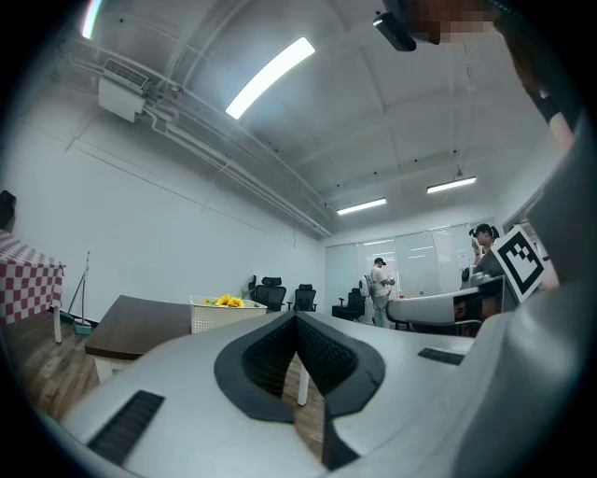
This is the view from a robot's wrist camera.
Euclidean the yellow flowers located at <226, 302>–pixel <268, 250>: 2.45 metres
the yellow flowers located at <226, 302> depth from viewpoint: 0.60 metres
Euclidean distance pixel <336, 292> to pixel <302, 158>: 3.70 metres
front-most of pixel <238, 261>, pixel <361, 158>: pixel <238, 261>
